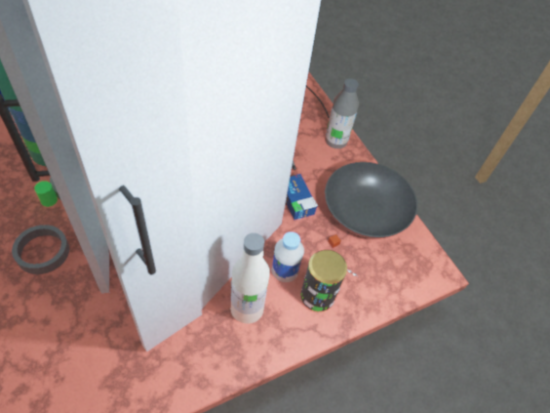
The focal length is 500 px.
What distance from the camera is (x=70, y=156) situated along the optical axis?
0.712 meters

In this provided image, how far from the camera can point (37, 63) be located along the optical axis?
1.926 ft

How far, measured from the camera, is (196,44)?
0.478 meters

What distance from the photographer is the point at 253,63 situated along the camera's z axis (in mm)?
586

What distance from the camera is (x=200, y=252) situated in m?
0.764

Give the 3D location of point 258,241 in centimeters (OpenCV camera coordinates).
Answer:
(-2.4, 5.2, 73.8)

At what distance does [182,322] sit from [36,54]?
48.6 centimetres

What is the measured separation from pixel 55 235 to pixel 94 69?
65.2 centimetres

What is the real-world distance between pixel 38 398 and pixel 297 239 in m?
0.491

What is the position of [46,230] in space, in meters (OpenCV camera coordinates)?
(-0.433, 0.047, 0.964)

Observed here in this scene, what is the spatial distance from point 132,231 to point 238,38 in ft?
0.816

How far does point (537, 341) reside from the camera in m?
1.811

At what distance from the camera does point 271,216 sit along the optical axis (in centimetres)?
95.8

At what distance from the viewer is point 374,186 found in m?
1.106

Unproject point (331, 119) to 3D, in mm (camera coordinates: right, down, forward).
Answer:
(125, -194, 1130)

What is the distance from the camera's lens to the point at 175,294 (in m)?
0.778
